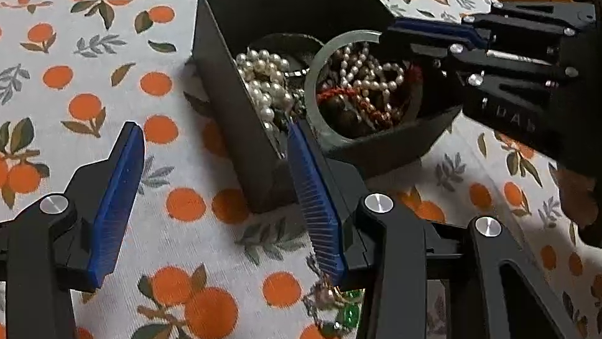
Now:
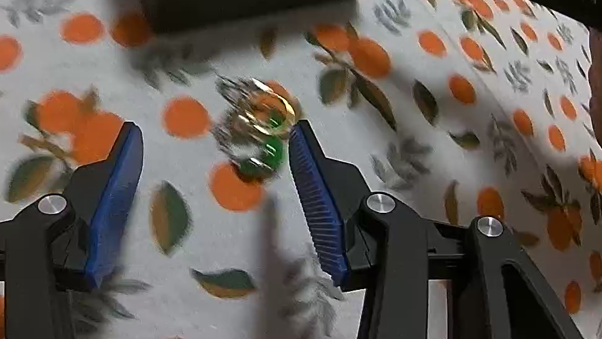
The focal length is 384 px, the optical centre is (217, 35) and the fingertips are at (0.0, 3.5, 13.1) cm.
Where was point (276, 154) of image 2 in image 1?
[353, 319]
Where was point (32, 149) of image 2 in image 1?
[148, 318]
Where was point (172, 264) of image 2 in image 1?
out of view
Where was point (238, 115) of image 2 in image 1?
[323, 285]
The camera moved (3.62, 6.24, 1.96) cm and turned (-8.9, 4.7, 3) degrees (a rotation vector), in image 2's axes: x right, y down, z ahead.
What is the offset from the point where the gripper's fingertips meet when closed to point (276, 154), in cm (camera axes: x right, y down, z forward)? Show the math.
Same point in image 1: (353, 319)
Lens distortion: too large to triangulate
Depth by eye ≈ 14.8 cm
Right of the camera ≈ 2.4 cm
Down from the camera ≈ 4.8 cm
Offset = (right, down, depth) - fingertips = (2.4, 4.8, 14.8) - (0.0, 3.5, 13.1) = (2.4, 1.3, 1.7) cm
Would closing now pinch that exact spot? maybe
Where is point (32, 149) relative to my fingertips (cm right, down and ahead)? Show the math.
Same point in image 1: (148, 318)
Lens distortion: too large to triangulate
Depth by eye ≈ 13.3 cm
Right of the camera ≈ -7.3 cm
Down from the camera ≈ 4.5 cm
Offset = (right, down, depth) - fingertips = (-7.3, 4.5, 13.3) - (0.0, 3.5, 13.1) = (-7.3, 1.0, 0.2) cm
Would closing now pinch that exact spot? no
